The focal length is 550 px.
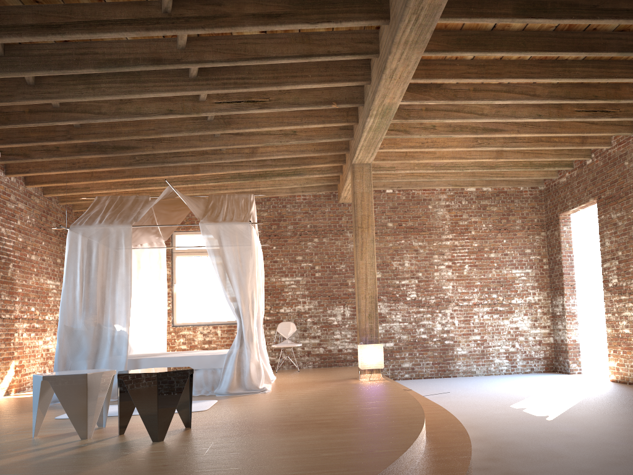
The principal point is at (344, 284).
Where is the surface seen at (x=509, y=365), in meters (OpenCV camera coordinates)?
(3.22, 1.58, 10.60)

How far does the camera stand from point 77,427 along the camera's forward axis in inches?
160

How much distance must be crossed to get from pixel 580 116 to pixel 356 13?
13.2ft

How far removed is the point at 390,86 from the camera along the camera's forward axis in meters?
5.43

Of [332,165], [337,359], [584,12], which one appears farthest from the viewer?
[337,359]

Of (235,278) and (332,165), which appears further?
(332,165)

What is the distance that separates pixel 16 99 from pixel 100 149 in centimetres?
177

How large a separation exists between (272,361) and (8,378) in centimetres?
422

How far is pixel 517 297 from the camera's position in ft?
35.2

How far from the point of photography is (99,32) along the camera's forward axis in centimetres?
447

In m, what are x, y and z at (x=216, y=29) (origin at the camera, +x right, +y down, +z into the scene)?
(-1.08, -2.14, 4.58)

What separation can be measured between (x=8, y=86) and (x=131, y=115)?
1188mm

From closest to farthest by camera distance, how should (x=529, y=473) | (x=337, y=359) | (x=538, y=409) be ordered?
1. (x=529, y=473)
2. (x=538, y=409)
3. (x=337, y=359)

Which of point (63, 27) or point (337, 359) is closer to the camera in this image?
point (63, 27)

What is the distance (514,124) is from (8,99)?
6.30m

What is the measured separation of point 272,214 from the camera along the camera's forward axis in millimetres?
10427

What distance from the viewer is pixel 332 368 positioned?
10083 millimetres

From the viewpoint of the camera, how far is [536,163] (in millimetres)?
9675

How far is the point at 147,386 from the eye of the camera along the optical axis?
12.8 feet

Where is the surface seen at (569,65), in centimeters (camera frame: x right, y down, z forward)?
(251, -244, 608)

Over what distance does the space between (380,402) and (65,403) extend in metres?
2.75

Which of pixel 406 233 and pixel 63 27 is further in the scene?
pixel 406 233

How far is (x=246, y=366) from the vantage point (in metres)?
6.63
